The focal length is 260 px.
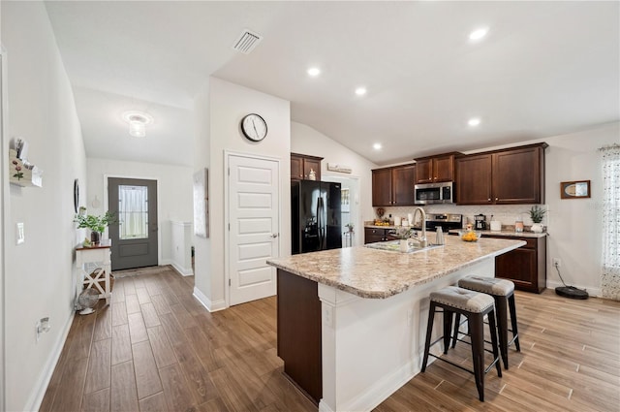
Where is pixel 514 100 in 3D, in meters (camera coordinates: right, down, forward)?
(2.78, -1.43, 3.52)

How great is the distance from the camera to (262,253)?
3705 mm

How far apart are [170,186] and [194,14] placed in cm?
485

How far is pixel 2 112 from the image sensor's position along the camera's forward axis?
4.33 ft

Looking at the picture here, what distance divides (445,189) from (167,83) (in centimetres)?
491

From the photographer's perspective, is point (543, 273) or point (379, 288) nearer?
point (379, 288)

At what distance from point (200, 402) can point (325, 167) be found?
4487mm

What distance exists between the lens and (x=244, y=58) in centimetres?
295

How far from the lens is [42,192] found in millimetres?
2039

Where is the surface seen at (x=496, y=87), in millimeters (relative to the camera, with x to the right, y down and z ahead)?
(2398, -1520, 3338)

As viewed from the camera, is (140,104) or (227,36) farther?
(140,104)

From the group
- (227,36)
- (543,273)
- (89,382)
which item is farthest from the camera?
(543,273)

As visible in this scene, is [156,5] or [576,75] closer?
[156,5]

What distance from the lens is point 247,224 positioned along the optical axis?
3.59 meters

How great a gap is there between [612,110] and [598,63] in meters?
1.18

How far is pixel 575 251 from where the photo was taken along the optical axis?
3957 mm

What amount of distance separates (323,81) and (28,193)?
3.12 m

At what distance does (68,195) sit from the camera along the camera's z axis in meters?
3.22

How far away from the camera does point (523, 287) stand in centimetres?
401

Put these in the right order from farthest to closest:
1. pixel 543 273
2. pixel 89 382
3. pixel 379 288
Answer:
pixel 543 273 → pixel 89 382 → pixel 379 288

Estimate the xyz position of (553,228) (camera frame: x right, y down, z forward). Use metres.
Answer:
(3.89, 0.36, 4.15)

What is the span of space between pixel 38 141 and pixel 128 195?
4.40 metres

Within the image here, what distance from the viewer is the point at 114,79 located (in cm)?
337
